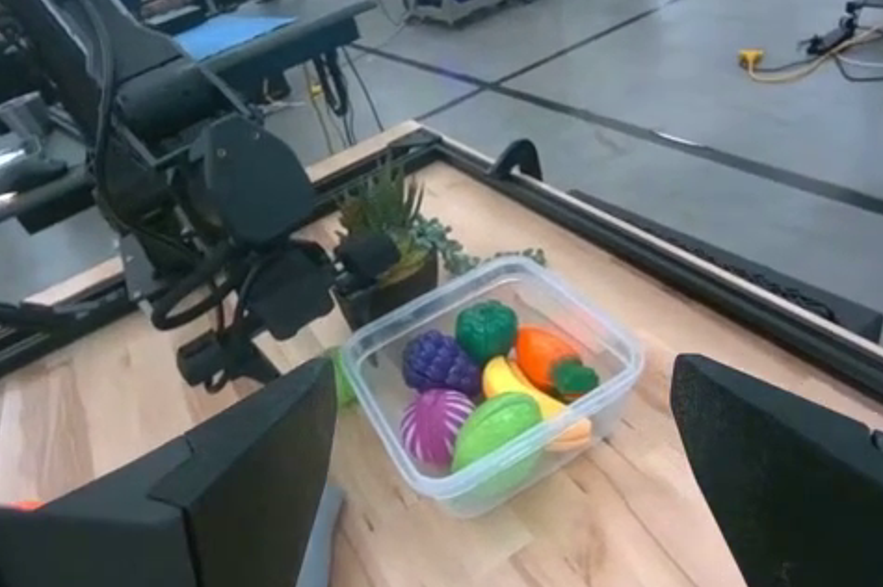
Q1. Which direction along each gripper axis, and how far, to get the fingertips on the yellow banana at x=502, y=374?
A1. 2.8 centimeters to the right / 16.4 centimeters down / 28.7 centimeters forward.

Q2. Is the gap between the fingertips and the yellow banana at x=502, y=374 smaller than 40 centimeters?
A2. Yep.

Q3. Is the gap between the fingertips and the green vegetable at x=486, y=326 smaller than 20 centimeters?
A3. Nope.

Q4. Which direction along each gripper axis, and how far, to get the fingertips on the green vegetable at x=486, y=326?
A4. 1.7 centimeters to the right / 14.1 centimeters down / 31.8 centimeters forward.

